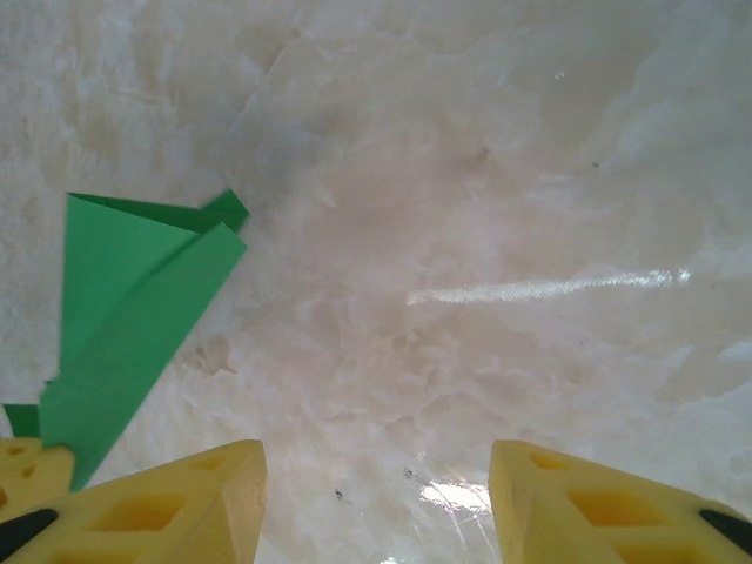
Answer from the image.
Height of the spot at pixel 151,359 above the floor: 87 mm.
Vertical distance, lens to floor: 190 mm.
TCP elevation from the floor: 117 mm.
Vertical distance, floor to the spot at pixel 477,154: 0 mm.
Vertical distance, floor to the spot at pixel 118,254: 103 mm.
